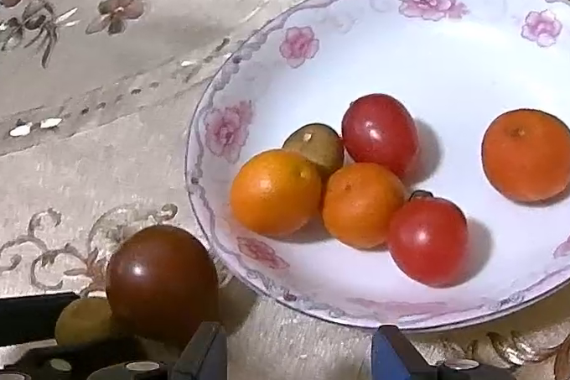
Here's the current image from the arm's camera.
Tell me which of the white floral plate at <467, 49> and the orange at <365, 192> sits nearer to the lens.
The orange.
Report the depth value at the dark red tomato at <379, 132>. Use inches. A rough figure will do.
9 in.
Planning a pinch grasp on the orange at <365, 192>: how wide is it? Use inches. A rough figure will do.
1 in.
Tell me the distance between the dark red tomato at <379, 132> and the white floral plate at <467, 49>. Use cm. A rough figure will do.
8 cm.
